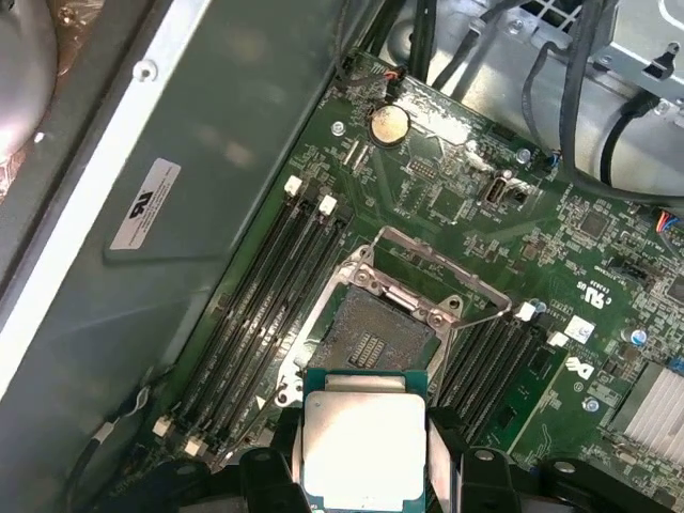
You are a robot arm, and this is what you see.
Report the point-to-point distance between the point at column 127, row 93 and the bare square metal-framed socket at pixel column 372, row 331.
=> It comes to 0.175 metres.
Work out which of the point at column 293, row 66 and the flat silvery cpu at pixel column 363, row 454 is closer to the camera.
=> Looks like the flat silvery cpu at pixel column 363, row 454.
Which is farther away in this picture, the point at column 246, row 406 or the point at column 127, row 93?
=> The point at column 246, row 406 is farther.
